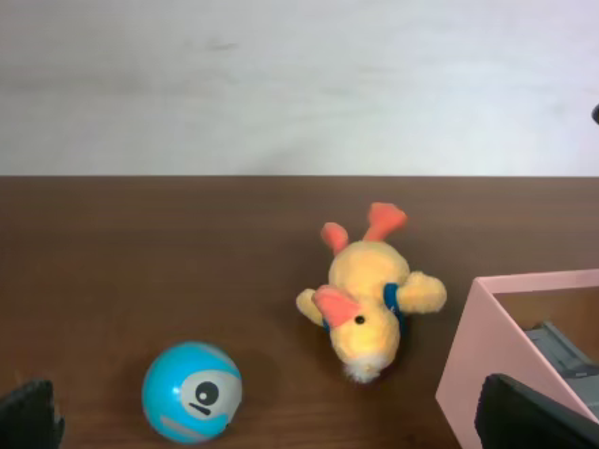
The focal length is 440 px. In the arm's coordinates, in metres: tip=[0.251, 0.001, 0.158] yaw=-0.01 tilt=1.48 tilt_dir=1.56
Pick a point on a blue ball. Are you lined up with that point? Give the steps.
Blue ball: at (192, 387)
Going straight down, the gripper lands: below the picture
Gap right in the picture ≈ -0.042 m
Gap up in the picture ≈ 0.101 m
Picture right, in the arm's axes = (cos(yaw), sin(yaw)) = (cos(-0.01), sin(-0.01)) = (1.000, -0.010)
Picture up, in the arm's axes = (-sin(yaw), cos(yaw)) = (0.010, 1.000)
Move = gap right * picture right + gap up * picture up = -0.042 * (1.000, -0.010) + 0.101 * (0.010, 1.000) = (-0.041, 0.101) m
New position = tip + move = (0.251, 0.001) + (-0.041, 0.101) = (0.210, 0.102) m
Distance to move = sqrt((-0.041)^2 + 0.101^2) = 0.109 m
Lined up (within 0.02 m)? 0.109 >= 0.02, so no
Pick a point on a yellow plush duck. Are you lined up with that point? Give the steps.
Yellow plush duck: at (372, 292)
Going straight down, the gripper lands: below the picture
Gap right in the picture ≈ 0.076 m
Gap up in the picture ≈ 0.198 m
Picture right, in the arm's axes = (cos(yaw), sin(yaw)) = (cos(-0.01), sin(-0.01)) = (1.000, -0.010)
Picture up, in the arm's axes = (-sin(yaw), cos(yaw)) = (0.010, 1.000)
Move = gap right * picture right + gap up * picture up = 0.076 * (1.000, -0.010) + 0.198 * (0.010, 1.000) = (0.078, 0.197) m
New position = tip + move = (0.251, 0.001) + (0.078, 0.197) = (0.329, 0.198) m
Distance to move = sqrt(0.078^2 + 0.197^2) = 0.212 m
Lined up (within 0.02 m)? 0.212 >= 0.02, so no
